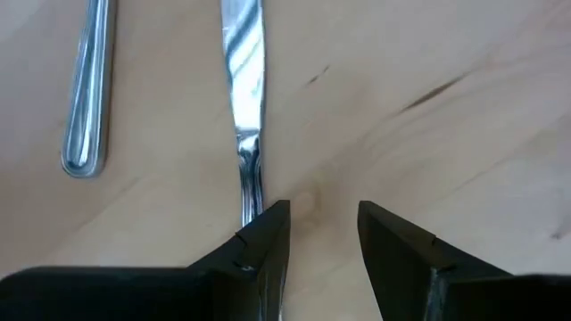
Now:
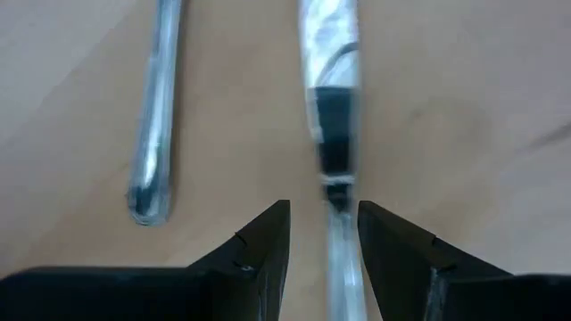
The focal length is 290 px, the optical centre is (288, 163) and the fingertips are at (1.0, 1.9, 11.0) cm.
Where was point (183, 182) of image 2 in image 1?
[115, 142]
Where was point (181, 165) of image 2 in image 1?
[113, 127]
